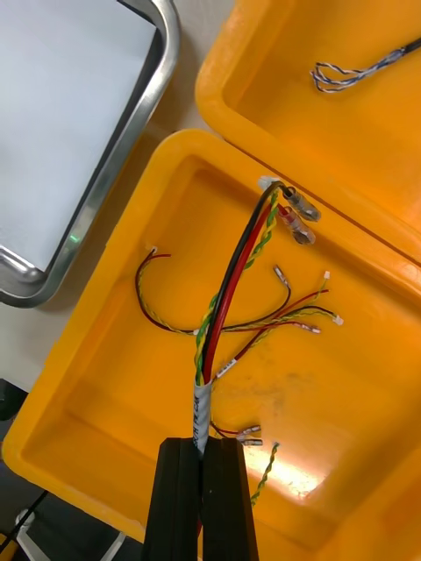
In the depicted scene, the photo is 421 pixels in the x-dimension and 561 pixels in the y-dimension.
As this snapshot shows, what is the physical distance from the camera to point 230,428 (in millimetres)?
329

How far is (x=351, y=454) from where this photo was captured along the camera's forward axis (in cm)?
32.7

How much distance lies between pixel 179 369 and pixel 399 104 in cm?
27.3

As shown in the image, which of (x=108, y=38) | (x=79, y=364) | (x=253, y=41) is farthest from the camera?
(x=79, y=364)

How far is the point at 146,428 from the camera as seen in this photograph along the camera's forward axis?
1.113 feet

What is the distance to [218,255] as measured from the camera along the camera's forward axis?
287 mm

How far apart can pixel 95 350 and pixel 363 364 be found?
242 millimetres

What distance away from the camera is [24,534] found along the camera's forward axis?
1410 mm

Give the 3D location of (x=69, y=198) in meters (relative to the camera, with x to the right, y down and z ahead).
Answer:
(-0.110, -0.067, 0.284)

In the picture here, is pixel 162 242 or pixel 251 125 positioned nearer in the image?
pixel 251 125

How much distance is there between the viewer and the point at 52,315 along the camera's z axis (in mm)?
319

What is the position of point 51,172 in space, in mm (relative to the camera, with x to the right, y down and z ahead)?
(-123, -88, 280)

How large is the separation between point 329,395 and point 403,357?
0.071 metres

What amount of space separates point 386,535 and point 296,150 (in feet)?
1.121

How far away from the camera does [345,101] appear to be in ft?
0.811

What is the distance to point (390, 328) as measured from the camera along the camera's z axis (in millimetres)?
290

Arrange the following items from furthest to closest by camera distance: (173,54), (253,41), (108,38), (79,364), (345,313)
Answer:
(79,364)
(345,313)
(108,38)
(173,54)
(253,41)

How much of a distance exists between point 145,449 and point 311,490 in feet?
0.562

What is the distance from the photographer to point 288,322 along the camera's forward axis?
0.957 ft

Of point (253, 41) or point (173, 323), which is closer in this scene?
point (253, 41)

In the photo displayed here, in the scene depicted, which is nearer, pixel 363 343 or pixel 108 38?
pixel 108 38

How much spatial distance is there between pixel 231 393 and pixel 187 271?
4.78 inches

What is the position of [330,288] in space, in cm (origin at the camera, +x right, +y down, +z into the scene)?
(10.5, 0.7, 28.6)
